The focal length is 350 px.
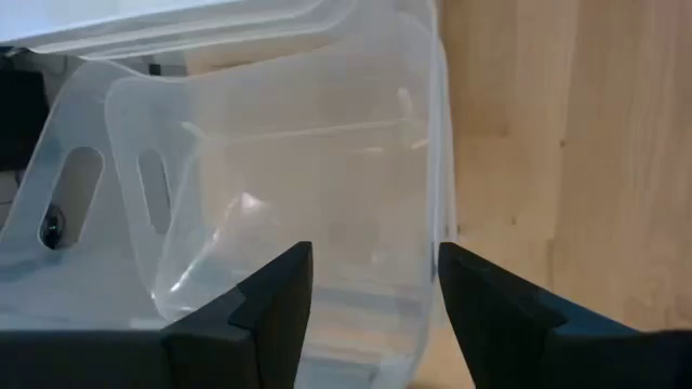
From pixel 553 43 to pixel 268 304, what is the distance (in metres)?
0.342

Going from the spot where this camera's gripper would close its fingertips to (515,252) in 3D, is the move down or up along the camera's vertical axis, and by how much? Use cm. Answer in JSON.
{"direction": "down", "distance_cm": 3.5}

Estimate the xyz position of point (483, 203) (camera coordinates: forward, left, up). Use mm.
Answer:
(350, -135, -6)

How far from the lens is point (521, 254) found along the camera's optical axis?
1.135 feet

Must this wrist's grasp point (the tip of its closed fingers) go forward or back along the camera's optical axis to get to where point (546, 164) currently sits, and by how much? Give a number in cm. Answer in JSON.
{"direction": "forward", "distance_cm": 21.3}

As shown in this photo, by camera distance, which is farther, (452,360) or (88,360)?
(452,360)

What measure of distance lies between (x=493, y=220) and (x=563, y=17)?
0.189 m

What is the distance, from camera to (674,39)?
27.2cm

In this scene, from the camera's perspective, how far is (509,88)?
32.1 centimetres

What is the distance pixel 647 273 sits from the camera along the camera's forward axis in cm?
31.0

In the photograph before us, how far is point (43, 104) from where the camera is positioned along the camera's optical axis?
1.848 m

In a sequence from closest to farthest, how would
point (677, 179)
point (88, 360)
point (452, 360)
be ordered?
point (88, 360)
point (677, 179)
point (452, 360)

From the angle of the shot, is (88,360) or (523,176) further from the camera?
(523,176)

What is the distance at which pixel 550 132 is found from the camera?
0.316 m

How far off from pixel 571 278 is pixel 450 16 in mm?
275

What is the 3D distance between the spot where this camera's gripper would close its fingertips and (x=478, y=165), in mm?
268

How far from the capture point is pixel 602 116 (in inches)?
11.76

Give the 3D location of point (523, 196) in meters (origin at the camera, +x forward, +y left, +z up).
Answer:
(0.335, -0.168, 0.002)

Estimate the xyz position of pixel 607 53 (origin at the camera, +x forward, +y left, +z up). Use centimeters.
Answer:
(28.9, -21.6, 12.1)

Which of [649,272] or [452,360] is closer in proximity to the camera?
[649,272]

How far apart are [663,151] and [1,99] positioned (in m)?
2.435

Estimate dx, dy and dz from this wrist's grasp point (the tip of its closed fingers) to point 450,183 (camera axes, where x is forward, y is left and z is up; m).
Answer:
(0.244, -0.092, 0.034)

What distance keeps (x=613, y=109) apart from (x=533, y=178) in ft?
0.275

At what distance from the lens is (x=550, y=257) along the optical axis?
0.336 m

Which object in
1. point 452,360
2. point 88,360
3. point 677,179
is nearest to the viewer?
point 88,360

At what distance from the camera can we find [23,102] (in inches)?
69.29

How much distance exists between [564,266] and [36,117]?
2420 millimetres
